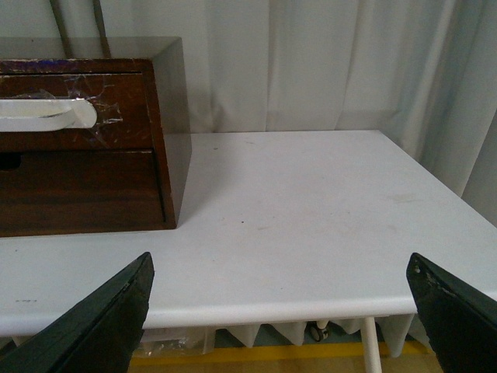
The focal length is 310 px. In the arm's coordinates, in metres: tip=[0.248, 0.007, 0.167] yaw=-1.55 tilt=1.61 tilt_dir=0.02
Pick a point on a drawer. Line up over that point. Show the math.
Drawer: at (54, 192)
Where the gripper would land: below the image
Offset right in the image ~ -0.236 m
Offset up in the image ~ 0.239 m
Image right, in the arm's axes = (cos(yaw), sin(yaw)) = (cos(-1.55), sin(-1.55)) = (0.021, -1.000)
Image up, in the arm's axes = (-sin(yaw), cos(yaw)) = (1.000, 0.021)
Move = offset right * image right + offset up * image up = -0.236 * (0.021, -1.000) + 0.239 * (1.000, 0.021) = (0.234, 0.241) m
Target = tip + move = (0.248, 0.007) + (0.234, 0.241) = (0.482, 0.248) m
Length of the move = sqrt(0.234**2 + 0.241**2) = 0.336 m
Lined up before moving (within 0.02 m)? 0.336 >= 0.02, so no
